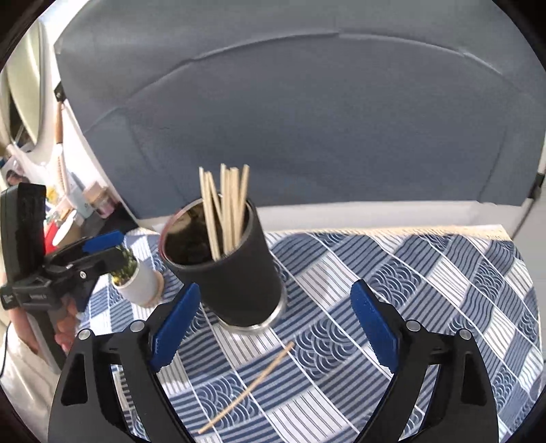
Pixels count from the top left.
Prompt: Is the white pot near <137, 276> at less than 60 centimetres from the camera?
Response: yes

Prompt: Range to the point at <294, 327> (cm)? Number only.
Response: 26.5

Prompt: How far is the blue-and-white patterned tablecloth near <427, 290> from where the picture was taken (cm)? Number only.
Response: 24.4

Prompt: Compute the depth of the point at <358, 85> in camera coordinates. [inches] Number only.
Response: 9.1

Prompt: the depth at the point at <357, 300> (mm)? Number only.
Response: 104

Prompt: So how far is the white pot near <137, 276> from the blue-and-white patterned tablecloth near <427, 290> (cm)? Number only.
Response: 45.9

